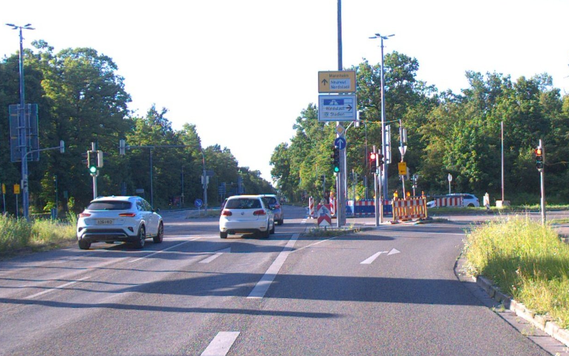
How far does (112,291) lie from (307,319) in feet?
15.1

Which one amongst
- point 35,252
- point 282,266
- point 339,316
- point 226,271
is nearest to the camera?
point 339,316

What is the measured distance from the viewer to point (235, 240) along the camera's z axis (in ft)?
82.9

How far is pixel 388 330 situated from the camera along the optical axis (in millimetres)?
8591

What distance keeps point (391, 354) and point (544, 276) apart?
449 cm

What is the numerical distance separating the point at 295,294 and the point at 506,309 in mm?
3397

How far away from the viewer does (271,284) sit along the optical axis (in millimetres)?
13353

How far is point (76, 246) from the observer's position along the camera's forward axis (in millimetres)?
21641

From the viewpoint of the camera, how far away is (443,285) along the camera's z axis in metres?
12.8

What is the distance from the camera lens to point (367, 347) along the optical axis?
7.64m

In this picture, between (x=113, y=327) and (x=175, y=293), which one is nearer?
(x=113, y=327)

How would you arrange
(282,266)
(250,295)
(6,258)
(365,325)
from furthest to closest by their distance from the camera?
(6,258) → (282,266) → (250,295) → (365,325)

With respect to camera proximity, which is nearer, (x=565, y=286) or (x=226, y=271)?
(x=565, y=286)

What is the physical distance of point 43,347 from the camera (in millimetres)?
8025

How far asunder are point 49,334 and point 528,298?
6.09 m

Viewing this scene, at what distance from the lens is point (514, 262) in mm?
12487

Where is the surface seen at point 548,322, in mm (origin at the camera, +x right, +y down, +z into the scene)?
(3101, 1622, 8564)

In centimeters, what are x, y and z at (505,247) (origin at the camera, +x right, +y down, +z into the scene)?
(439, 130, 1458)

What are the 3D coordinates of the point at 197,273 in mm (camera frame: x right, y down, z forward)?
(-1747, 1848, 15303)

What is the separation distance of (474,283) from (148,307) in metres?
5.87

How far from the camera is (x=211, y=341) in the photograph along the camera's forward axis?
804cm

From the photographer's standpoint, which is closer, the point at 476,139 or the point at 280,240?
the point at 280,240

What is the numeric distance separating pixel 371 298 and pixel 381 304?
27.1 inches
